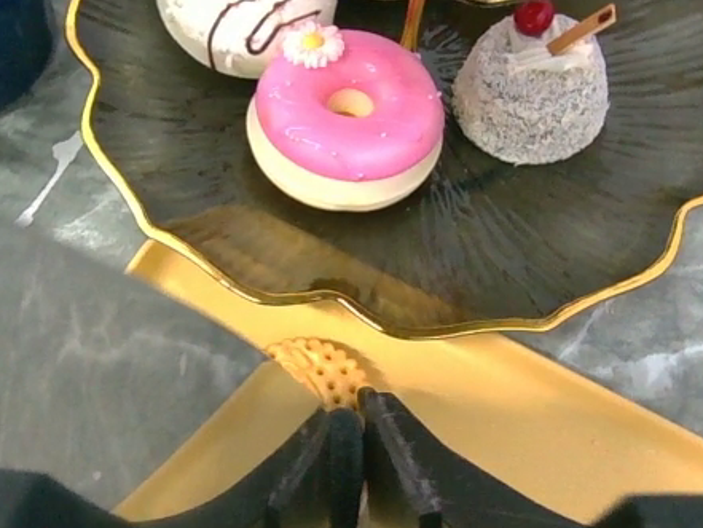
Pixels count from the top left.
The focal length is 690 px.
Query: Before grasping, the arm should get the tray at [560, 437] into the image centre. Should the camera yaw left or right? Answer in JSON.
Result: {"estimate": "right"}
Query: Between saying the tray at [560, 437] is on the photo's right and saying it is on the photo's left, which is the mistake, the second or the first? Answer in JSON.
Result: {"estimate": "the second"}
